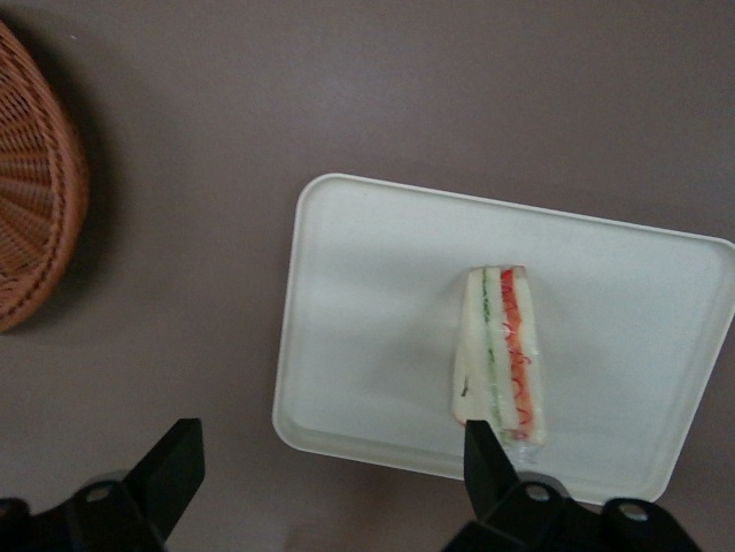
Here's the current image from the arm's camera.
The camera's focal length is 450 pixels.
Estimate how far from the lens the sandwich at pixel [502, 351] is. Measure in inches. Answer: 13.4 inches
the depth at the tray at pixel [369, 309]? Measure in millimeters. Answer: 404 millimeters
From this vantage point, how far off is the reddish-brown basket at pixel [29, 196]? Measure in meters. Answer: 0.388 meters
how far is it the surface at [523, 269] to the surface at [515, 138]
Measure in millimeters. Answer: 108 millimeters
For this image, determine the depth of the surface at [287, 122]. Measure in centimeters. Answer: 37.3 centimeters
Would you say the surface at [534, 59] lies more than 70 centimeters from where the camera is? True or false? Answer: False
